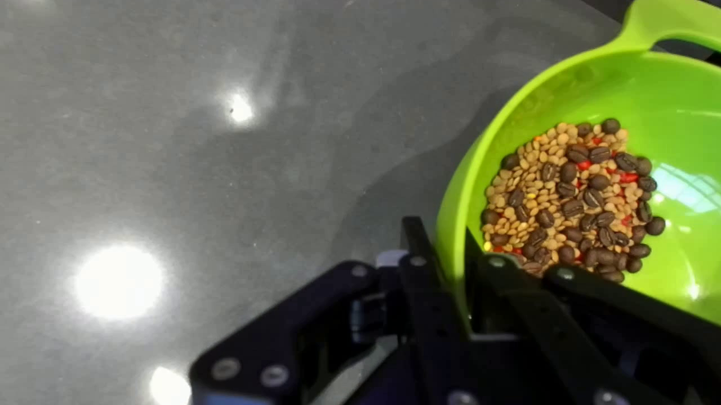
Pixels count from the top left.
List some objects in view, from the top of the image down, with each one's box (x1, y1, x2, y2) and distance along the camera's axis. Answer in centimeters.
1. brown coffee bean: [601, 118, 621, 134], 20.6 cm
2. brown coffee bean: [589, 146, 612, 163], 20.9 cm
3. brown coffee bean: [615, 152, 638, 172], 21.0 cm
4. brown coffee bean: [501, 153, 520, 170], 20.4 cm
5. brown coffee bean: [560, 162, 577, 183], 20.8 cm
6. brown coffee bean: [589, 174, 611, 191], 20.9 cm
7. brown coffee bean: [637, 177, 657, 192], 21.4 cm
8. brown coffee bean: [583, 188, 605, 208], 21.0 cm
9. brown coffee bean: [506, 188, 524, 208], 20.6 cm
10. brown coffee bean: [562, 200, 584, 218], 21.0 cm
11. brown coffee bean: [637, 201, 653, 222], 21.5 cm
12. brown coffee bean: [536, 209, 555, 228], 20.8 cm
13. brown coffee bean: [595, 212, 615, 228], 21.1 cm
14. brown coffee bean: [580, 214, 596, 232], 21.1 cm
15. brown coffee bean: [631, 225, 647, 244], 21.5 cm
16. brown coffee bean: [598, 227, 615, 248], 21.2 cm
17. brown coffee bean: [562, 227, 583, 243], 21.1 cm
18. brown coffee bean: [629, 244, 651, 258], 21.5 cm
19. brown coffee bean: [626, 259, 643, 273], 21.6 cm

